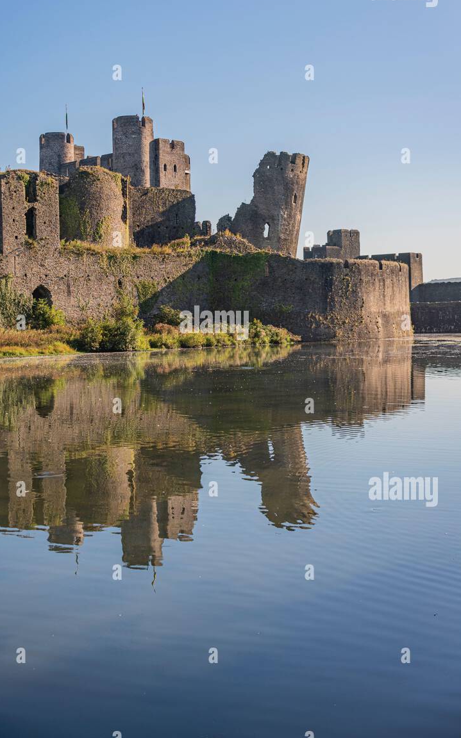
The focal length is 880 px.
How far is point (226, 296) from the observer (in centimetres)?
4897

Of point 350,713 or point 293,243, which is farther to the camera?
point 293,243

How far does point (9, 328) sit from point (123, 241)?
41.2 ft

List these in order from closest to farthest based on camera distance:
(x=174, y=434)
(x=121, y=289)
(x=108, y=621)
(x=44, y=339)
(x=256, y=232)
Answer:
(x=108, y=621)
(x=174, y=434)
(x=44, y=339)
(x=121, y=289)
(x=256, y=232)

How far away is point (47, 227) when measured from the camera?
3989cm

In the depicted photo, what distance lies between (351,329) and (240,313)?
6745 millimetres

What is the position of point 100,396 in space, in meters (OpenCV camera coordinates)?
(-2.84, 0.61, 19.32)

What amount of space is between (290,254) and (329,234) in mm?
14952

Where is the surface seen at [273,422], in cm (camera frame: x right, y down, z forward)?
(74, 92, 1517)

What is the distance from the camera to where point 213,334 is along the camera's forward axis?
148 feet

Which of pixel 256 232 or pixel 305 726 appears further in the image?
pixel 256 232

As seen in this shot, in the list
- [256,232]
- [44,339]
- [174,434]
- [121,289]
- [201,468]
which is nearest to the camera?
[201,468]

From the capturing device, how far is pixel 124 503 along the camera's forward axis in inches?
356

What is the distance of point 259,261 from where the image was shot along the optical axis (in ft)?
160

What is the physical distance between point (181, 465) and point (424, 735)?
6.95 m

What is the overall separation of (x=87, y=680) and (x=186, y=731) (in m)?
0.76

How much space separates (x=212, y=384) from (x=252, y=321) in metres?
25.6

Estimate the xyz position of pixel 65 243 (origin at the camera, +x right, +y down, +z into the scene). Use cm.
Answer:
(-804, -615, 4281)

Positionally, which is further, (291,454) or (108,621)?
(291,454)

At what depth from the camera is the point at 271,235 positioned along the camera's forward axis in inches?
2145

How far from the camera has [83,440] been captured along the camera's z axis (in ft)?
43.6

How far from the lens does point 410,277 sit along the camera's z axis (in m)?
67.0

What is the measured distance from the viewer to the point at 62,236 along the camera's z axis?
150ft
